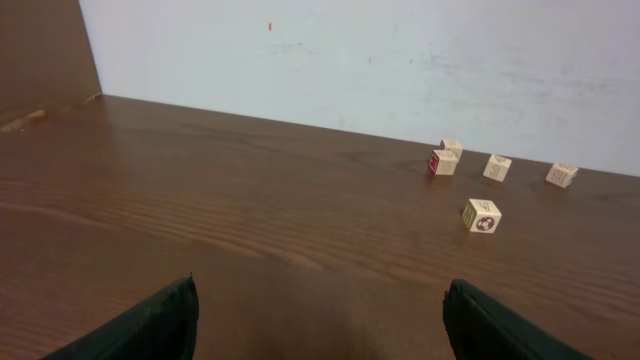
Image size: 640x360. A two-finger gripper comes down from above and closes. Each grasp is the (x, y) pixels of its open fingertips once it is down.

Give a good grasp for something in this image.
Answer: [[459, 205], [501, 239]]

